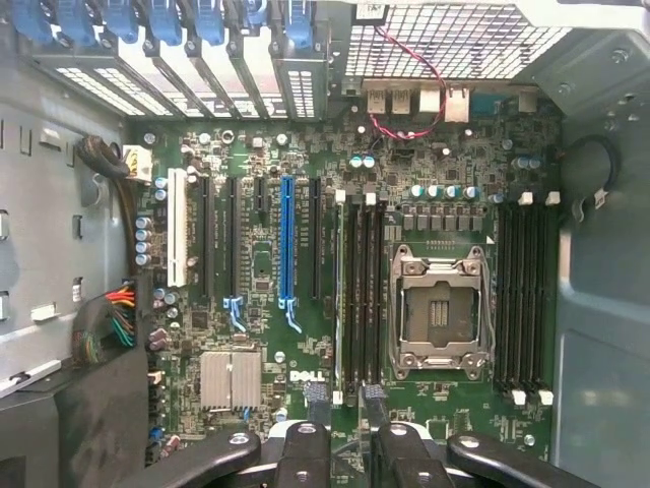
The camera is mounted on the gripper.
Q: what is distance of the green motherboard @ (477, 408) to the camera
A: I'd say 12.3 in.
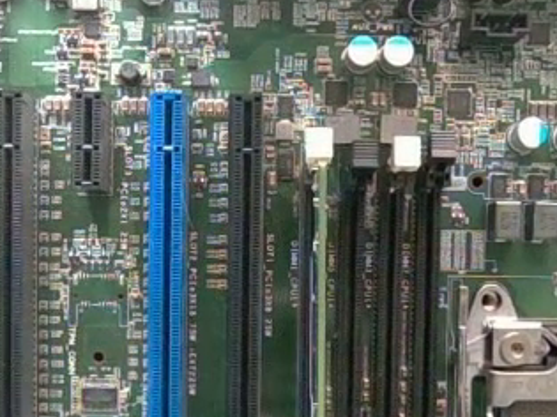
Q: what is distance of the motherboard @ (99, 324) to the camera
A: I'd say 7.4 in.
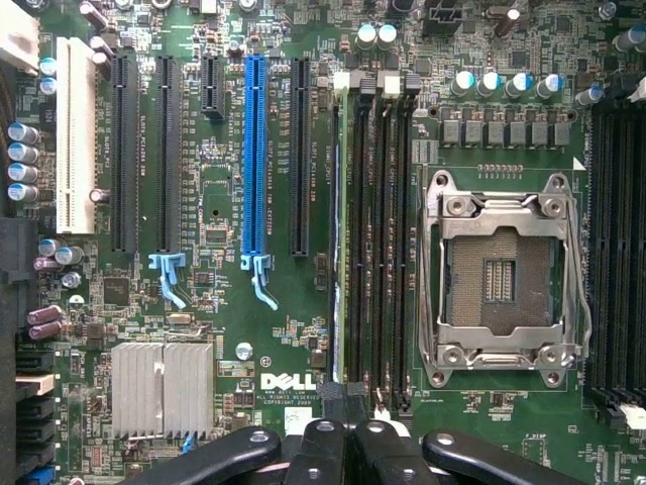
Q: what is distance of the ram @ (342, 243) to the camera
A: I'd say 6.9 in.
